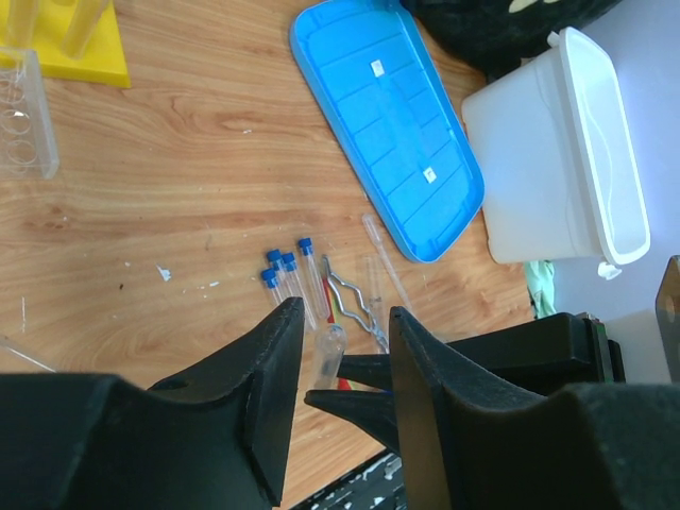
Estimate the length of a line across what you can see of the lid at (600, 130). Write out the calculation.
True size: about 33.2 cm
Edges: (576, 30), (633, 260)
Apparent size = sqrt((633 - 576)^2 + (260 - 30)^2) = 237 px
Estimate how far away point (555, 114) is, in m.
0.555
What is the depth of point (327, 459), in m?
0.407
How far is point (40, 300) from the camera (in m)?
0.273
